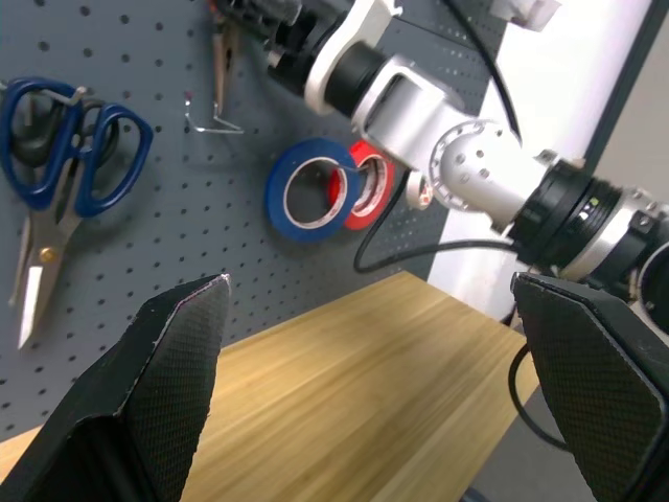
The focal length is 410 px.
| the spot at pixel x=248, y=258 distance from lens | 45.8 centimetres |
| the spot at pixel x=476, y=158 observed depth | 25.0 centimetres |
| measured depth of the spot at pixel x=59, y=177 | 25.6 centimetres |
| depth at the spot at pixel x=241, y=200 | 41.5 centimetres |
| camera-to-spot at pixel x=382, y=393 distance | 47.0 centimetres |
